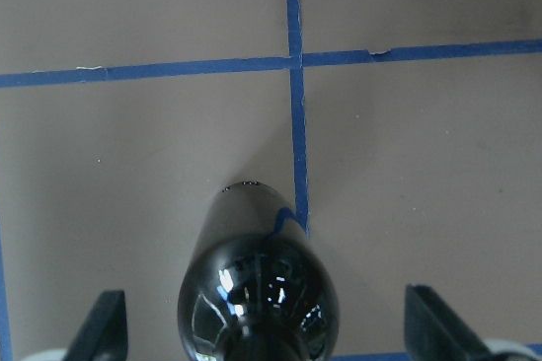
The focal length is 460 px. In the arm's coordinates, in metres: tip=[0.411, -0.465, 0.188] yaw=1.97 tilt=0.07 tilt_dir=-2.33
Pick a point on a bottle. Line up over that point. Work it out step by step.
Bottle: at (258, 302)
Going straight down, the gripper lands at: (259, 268)
Error right in the image ≈ -0.001 m
Error up in the image ≈ -0.010 m
Image right, in the arm's axes = (cos(yaw), sin(yaw)) = (cos(1.97), sin(1.97)) = (-0.389, 0.921)
Image up, in the arm's axes = (-sin(yaw), cos(yaw)) = (-0.921, -0.389)
Move = error right × image right + error up × image up = -0.001 × (-0.389, 0.921) + (-0.010) × (-0.921, -0.389) = (0.010, 0.003) m
Target = tip + move = (0.411, -0.465) + (0.010, 0.003) = (0.421, -0.462) m
Distance to move = √(0.010² + 0.003²) = 0.010 m
Lined up before moving (within 0.02 m)? 0.010 < 0.02, so yes
